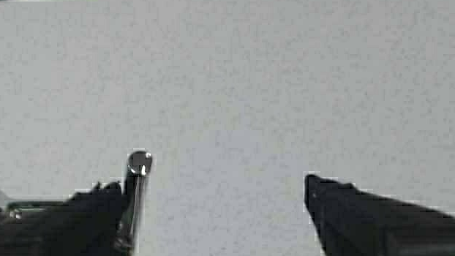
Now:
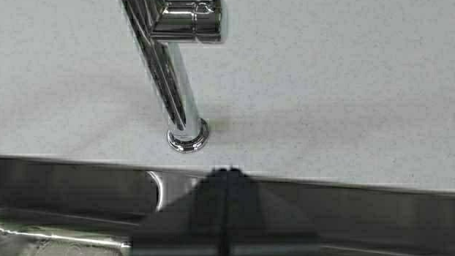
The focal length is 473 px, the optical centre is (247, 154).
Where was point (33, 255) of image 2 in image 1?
out of view
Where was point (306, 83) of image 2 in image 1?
[241, 231]
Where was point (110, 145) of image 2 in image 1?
out of view
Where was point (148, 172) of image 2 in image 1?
out of view
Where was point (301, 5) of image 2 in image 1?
[222, 101]
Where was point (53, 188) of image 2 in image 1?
out of view
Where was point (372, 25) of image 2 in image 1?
[327, 124]
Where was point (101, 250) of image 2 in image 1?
out of view
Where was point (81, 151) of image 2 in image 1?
out of view
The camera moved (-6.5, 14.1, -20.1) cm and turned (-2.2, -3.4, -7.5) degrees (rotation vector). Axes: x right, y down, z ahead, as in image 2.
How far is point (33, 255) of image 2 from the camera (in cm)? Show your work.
Same point in image 1: out of view, so can't triangulate
Depth ≈ 65.2 cm
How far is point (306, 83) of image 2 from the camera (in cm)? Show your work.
Same point in image 1: (241, 231)
Lens distortion: small
Without the rotation = (241, 231) rotated by (2.2, 3.4, 7.5) degrees = (260, 213)
Parallax in y = 213 - 83 = 130 px
Pixels from centre = 213 - 154 = 59 px
Depth = (focal length × move down - pixels from centre × move ahead) / parallax = (473 × 14.1 - 59 × (-20.1)) / 130 = (6669.3 - (-1185.9)) / 130 = 7855.2 / 130 = 60.4 cm
